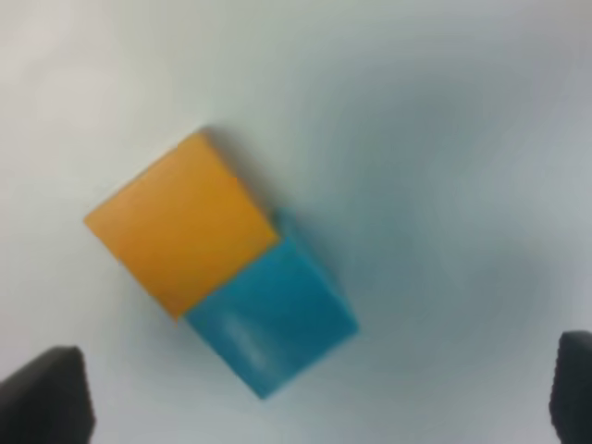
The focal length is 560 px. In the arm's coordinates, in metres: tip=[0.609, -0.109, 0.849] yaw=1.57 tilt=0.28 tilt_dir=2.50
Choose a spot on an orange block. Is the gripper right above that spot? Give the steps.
Orange block: pixel (183, 227)
Going straight down, the gripper lands at: (266, 281)
Offset right in the image ≈ -0.025 m
Offset up in the image ≈ 0.017 m
Image right, in the arm's axes = (cos(yaw), sin(yaw)) = (cos(1.57), sin(1.57)) = (0.001, 1.000)
Image up, in the arm's axes = (-sin(yaw), cos(yaw)) = (-1.000, 0.001)
Move = offset right × image right + offset up × image up = -0.025 × (0.001, 1.000) + 0.017 × (-1.000, 0.001) = (-0.017, -0.025) m
New position = tip + move = (0.609, -0.109) + (-0.017, -0.025) = (0.592, -0.134) m
Distance to move = √((-0.017)² + (-0.025)²) = 0.030 m
Lined up (within 0.02 m)? 0.030 ≥ 0.02, so no
